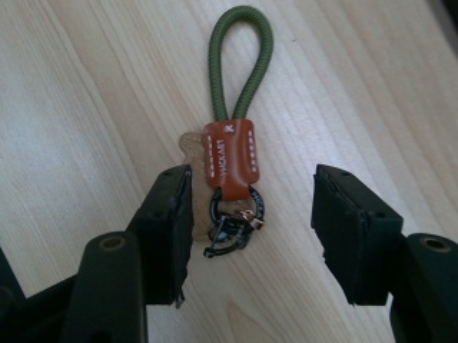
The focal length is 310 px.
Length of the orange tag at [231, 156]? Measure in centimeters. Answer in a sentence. In the real world, the longest dimension of the orange tag at [231, 156] is about 4.0 cm.
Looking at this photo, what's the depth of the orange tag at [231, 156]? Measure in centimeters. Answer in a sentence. The orange tag at [231, 156] sits 15.3 cm from the camera.
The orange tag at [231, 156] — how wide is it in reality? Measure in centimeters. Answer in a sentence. The real-world width of the orange tag at [231, 156] is close to 2.5 cm.
